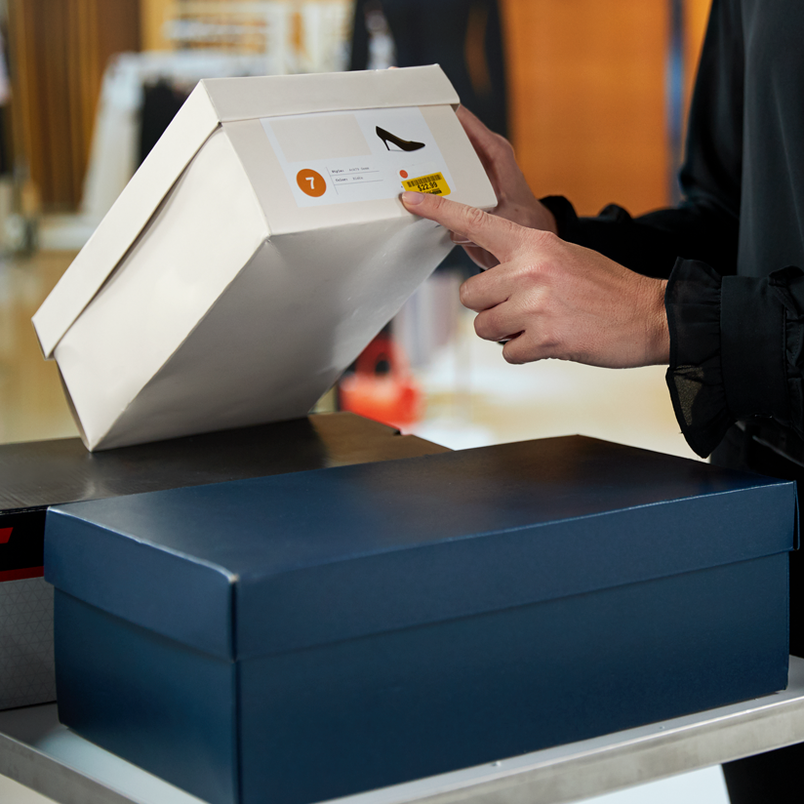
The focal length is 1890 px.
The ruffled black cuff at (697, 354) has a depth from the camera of 96 cm.
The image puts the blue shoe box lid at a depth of 82 cm.
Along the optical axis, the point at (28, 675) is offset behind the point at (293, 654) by 13 cm.
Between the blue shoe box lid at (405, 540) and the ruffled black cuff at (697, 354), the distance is 20 cm.
